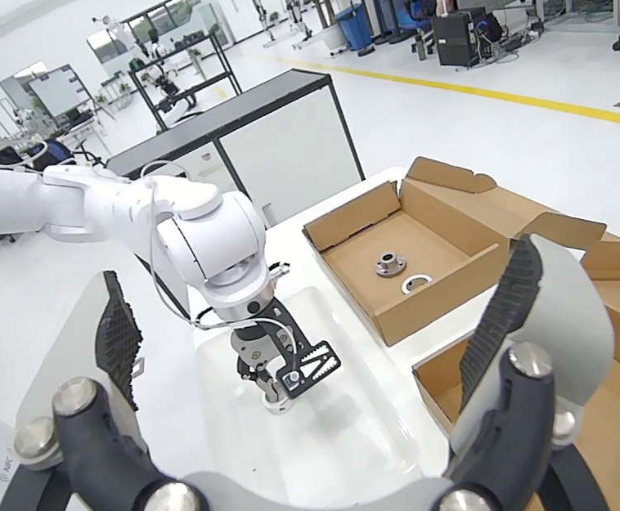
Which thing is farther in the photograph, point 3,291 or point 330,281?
point 3,291

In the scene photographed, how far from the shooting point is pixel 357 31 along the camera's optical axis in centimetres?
501.2

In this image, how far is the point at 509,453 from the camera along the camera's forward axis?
0.065 meters

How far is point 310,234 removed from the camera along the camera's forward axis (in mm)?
789

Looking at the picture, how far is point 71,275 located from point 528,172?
10.873 ft

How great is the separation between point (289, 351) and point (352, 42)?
557.7 centimetres

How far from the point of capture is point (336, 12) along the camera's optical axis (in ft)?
17.555

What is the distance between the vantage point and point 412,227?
0.764m

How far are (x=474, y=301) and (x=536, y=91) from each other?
273.5 cm

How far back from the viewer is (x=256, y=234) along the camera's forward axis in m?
0.423

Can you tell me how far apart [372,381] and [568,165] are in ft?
6.326

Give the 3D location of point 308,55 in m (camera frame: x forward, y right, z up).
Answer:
(5.529, -0.074, 2.841)

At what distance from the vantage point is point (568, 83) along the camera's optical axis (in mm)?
2536

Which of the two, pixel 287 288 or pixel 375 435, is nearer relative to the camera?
pixel 375 435

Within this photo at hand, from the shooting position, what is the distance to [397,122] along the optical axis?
10.242ft

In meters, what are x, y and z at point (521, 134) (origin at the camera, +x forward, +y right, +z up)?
(2.284, 1.256, 0.727)

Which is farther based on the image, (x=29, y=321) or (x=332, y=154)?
(x=29, y=321)
